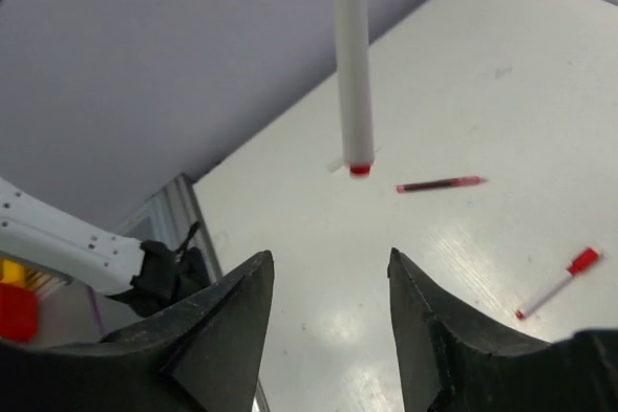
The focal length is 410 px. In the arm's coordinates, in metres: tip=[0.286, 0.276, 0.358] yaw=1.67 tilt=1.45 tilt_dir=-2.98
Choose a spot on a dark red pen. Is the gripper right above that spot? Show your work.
Dark red pen: pixel (465, 180)
Going straight down, the gripper lands at: (484, 393)
Error right in the image ~ 0.020 m (measured parallel to the ground, though from here the point appears left of the landing spot)
Error up in the image ~ 0.258 m
Image right, in the arm's axes = (cos(yaw), sin(yaw)) = (cos(1.67), sin(1.67)) = (-0.099, 0.995)
Image up, in the arm's axes = (-sin(yaw), cos(yaw)) = (-0.995, -0.099)
Move = error right * image right + error up * image up = 0.020 * (-0.099, 0.995) + 0.258 * (-0.995, -0.099) = (-0.259, -0.006) m
New position = tip + move = (0.286, 0.276) + (-0.259, -0.006) = (0.027, 0.270) m
Length of the move = sqrt((-0.259)**2 + (-0.006)**2) = 0.259 m
Lined up (within 0.02 m)? 0.259 >= 0.02, so no
